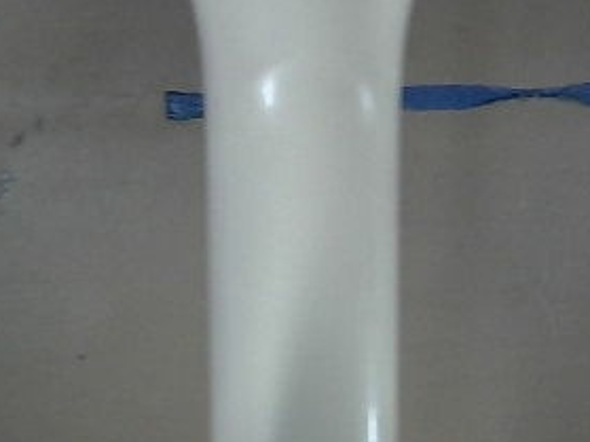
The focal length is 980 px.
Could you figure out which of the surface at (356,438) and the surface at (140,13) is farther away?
the surface at (140,13)
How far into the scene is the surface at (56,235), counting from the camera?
about 40.6 centimeters
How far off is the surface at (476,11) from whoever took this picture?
about 39.3 centimeters
